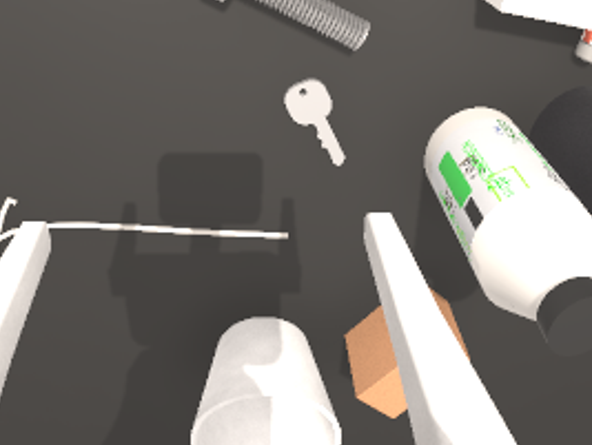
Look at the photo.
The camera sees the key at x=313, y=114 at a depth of 13.7in.
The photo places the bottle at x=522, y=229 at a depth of 10.5in.
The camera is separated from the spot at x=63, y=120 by 13.5in.
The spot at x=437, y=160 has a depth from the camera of 13.7in.
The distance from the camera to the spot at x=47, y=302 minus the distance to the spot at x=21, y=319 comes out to 11.0in.
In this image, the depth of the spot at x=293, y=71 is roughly 13.3in.
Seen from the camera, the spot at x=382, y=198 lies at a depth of 15.0in.
